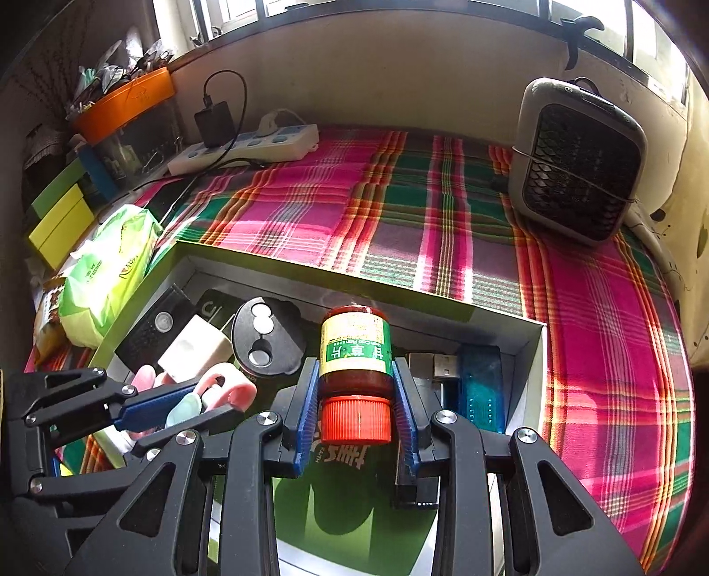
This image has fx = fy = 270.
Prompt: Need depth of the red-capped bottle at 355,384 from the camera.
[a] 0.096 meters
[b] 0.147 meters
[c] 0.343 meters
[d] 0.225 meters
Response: [a]

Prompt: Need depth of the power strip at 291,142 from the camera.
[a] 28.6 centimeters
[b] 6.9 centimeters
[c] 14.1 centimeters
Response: [a]

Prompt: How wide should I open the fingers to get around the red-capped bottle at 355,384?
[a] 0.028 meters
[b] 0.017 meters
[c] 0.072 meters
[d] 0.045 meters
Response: [a]

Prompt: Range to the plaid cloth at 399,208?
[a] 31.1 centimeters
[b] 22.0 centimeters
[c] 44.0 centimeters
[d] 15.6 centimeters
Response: [b]

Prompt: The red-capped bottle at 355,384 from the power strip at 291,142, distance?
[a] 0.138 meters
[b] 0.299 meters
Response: [b]

